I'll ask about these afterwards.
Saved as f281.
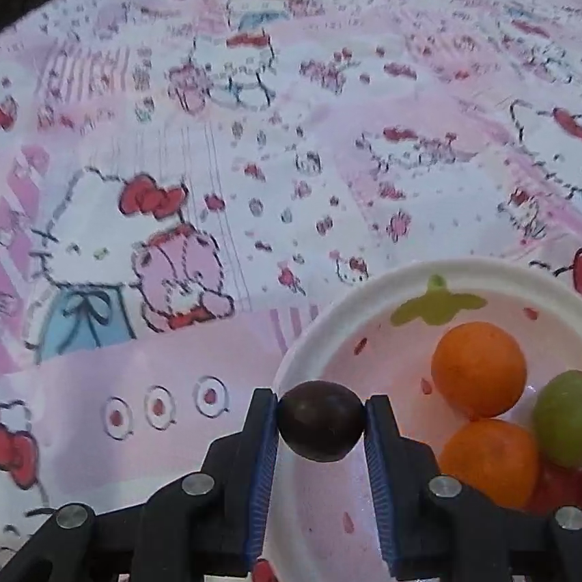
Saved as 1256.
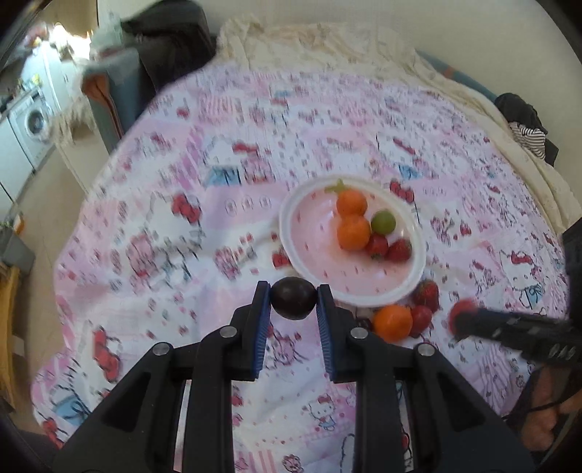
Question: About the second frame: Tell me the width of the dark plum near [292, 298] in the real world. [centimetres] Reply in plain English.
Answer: 2.5 cm wide.

